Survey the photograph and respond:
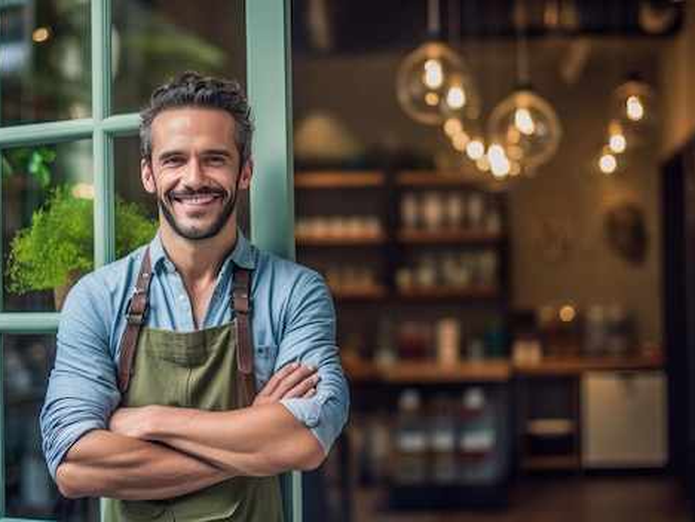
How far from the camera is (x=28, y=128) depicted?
2310mm

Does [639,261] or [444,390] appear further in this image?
[639,261]

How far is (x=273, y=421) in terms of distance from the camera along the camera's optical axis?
5.71 feet

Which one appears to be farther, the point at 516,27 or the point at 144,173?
the point at 516,27

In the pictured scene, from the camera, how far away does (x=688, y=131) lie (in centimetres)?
682

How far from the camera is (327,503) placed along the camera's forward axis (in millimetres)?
5866

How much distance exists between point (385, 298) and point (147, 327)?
623 cm

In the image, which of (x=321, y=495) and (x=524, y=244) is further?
(x=524, y=244)

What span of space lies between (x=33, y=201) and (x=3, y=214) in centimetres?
11

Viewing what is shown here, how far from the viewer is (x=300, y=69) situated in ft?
27.0

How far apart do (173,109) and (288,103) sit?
1.08 feet

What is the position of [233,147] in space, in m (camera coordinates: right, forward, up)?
(-0.22, 1.84, 0.22)

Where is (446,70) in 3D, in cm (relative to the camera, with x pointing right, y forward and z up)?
(44, 431, 85)

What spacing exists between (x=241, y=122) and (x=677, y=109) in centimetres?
618

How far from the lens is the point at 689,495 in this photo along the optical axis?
699 cm

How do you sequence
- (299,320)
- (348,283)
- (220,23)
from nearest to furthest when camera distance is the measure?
(299,320), (220,23), (348,283)

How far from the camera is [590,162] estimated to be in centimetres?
798

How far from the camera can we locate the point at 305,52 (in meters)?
8.07

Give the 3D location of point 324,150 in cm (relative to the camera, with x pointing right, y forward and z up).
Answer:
(-19, 810, 93)

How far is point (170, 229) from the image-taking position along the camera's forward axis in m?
1.91

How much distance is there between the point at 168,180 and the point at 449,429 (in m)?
4.92

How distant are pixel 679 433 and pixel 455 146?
10.6ft

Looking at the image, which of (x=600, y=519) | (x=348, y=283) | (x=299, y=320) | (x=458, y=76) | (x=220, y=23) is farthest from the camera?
(x=348, y=283)
